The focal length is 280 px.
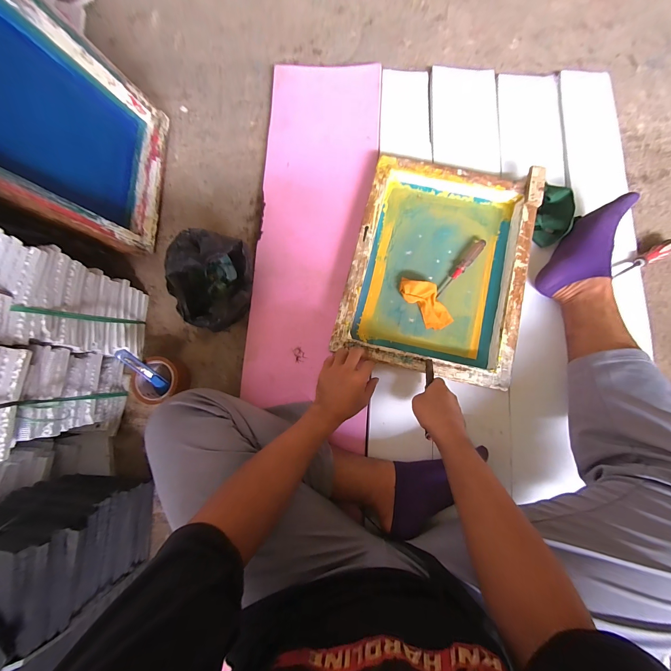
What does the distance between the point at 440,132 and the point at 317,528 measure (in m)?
0.872

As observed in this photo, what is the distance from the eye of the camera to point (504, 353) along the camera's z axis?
1.851ft

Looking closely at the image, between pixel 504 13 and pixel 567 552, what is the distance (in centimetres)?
116.4

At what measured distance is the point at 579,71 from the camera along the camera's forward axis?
685mm

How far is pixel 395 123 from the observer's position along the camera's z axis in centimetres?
68.6

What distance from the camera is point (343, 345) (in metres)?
0.580

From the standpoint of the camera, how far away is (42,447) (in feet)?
1.721

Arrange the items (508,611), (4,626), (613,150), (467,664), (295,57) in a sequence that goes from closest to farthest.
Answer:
1. (467,664)
2. (508,611)
3. (4,626)
4. (613,150)
5. (295,57)

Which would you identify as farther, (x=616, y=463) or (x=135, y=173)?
(x=135, y=173)

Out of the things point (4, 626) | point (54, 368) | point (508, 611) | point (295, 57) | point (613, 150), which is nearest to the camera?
point (508, 611)

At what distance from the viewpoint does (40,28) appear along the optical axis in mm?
495

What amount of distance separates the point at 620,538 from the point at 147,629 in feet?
1.779

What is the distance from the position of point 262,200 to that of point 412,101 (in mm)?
437

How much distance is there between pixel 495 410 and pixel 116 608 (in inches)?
24.47

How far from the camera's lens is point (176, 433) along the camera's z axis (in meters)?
0.440

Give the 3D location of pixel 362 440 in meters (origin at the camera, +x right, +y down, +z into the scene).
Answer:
(0.057, 0.219, 0.590)

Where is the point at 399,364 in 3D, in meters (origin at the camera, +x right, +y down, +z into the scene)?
(0.128, 0.058, 0.569)

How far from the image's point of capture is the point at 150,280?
667 mm

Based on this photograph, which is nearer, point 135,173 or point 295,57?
point 135,173

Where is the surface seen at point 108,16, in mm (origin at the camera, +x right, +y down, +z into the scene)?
(-589, -829, 737)

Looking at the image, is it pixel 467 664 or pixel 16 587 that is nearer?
pixel 467 664

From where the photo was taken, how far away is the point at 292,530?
445 millimetres

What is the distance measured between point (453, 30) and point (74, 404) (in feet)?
3.939
